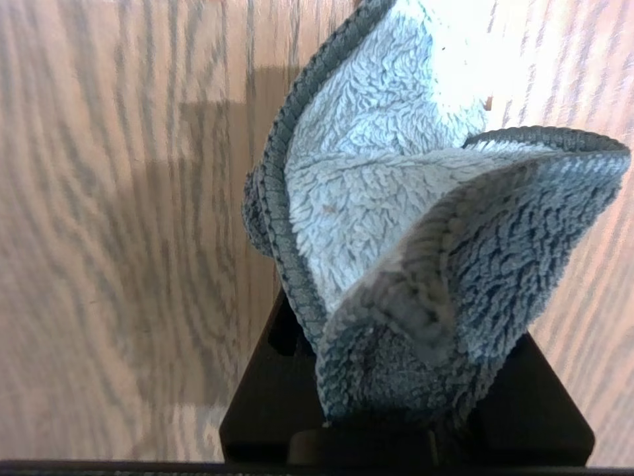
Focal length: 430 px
**Point (582, 25) or point (620, 423): which one is nearer the camera?**
point (582, 25)

**Point (163, 426) or point (626, 229): which one is nearer the camera?**
point (626, 229)

**Point (172, 385) or point (484, 33): which one is nearer the camera?**
point (484, 33)

**How far from the camera would you say point (226, 149) is? Report lengths in cm. Leave out the unit.**
13.9

